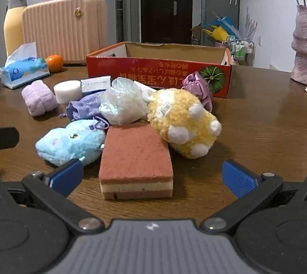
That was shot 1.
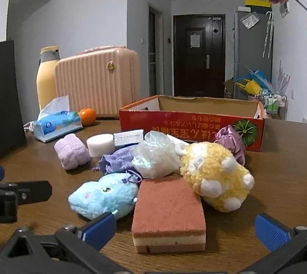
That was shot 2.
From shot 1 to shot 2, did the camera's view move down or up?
up
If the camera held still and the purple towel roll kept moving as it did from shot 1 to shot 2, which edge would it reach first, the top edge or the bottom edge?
the bottom edge
